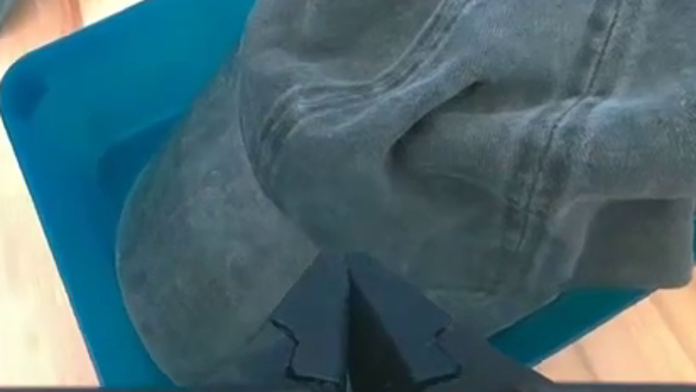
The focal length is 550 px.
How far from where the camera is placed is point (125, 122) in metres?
0.246

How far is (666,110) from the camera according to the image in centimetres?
12.5

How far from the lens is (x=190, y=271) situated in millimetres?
192

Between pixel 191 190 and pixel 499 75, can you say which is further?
pixel 191 190

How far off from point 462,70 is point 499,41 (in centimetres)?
1.1

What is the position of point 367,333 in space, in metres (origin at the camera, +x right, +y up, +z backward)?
(0.003, -0.021, -0.084)

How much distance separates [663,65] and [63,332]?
0.233 m

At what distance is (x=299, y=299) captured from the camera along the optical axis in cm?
8.1

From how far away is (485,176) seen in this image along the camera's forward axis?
0.132m

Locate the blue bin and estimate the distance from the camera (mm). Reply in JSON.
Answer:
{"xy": [65, 161], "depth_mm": 223}

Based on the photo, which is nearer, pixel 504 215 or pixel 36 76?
pixel 504 215

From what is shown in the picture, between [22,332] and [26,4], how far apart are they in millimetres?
185

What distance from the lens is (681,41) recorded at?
134mm

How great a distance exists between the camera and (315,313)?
7.6 cm

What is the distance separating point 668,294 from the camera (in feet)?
0.795

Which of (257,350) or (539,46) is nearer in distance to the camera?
(257,350)

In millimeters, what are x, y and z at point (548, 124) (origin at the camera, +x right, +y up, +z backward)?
(45, 16, -128)
